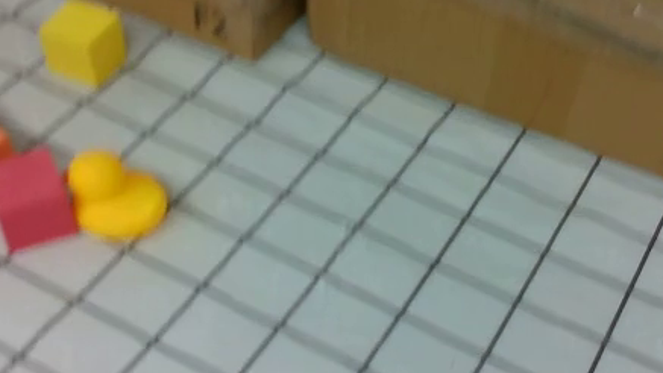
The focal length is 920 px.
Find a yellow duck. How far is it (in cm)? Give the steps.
Location: (119, 202)
Endpoints: (69, 174), (156, 226)
Span in pixels = sqrt((156 - 69)**2 + (226 - 174)**2) = 101 px
Real span ~ 5.1 cm
Distance = focal length * real span / span in pixels = 920 * 5.1 / 101 = 46.5 cm
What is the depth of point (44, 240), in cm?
47.6
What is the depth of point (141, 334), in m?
0.445
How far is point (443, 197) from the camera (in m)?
0.516
